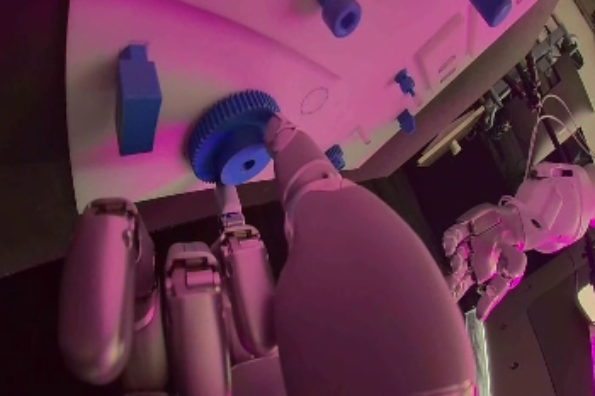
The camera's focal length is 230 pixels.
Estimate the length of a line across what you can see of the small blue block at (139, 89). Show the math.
Actual span ≈ 3.2 cm
Edge pixels: (139, 45), (139, 153)
Span in the image = 153 − 45 = 108 px
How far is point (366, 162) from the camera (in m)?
0.41
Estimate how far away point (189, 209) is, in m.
0.19
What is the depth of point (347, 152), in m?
0.30
